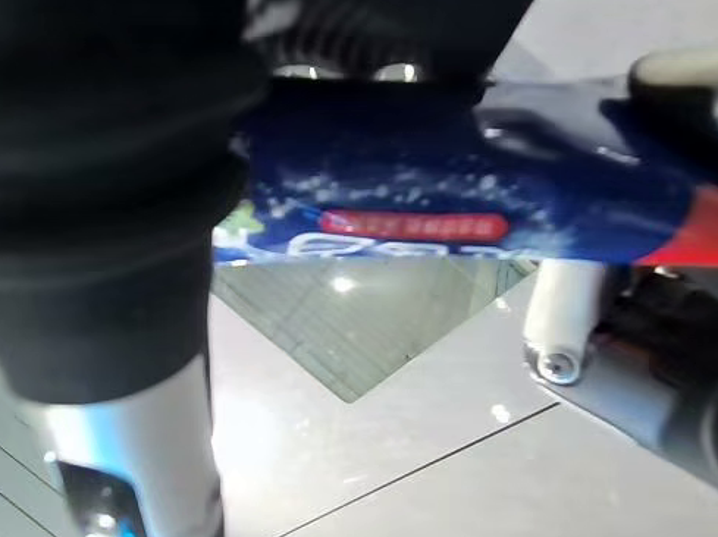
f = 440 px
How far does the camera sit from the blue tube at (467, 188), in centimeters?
8.4
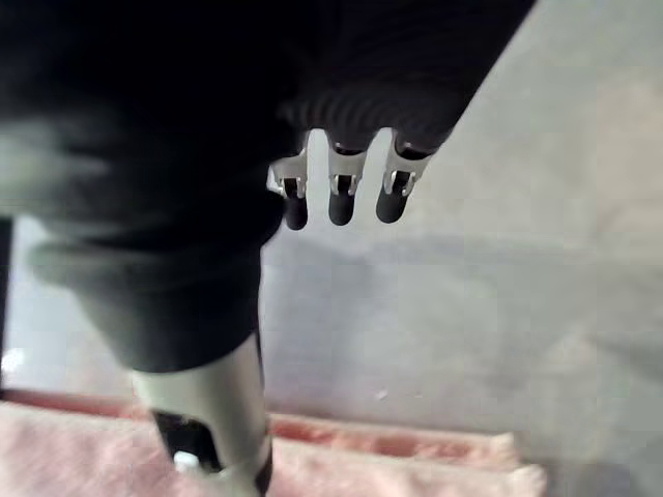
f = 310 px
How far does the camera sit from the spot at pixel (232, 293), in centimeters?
6.6
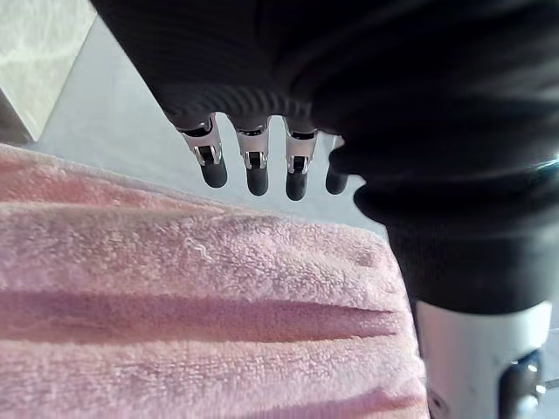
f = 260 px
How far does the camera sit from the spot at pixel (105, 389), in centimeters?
9.1
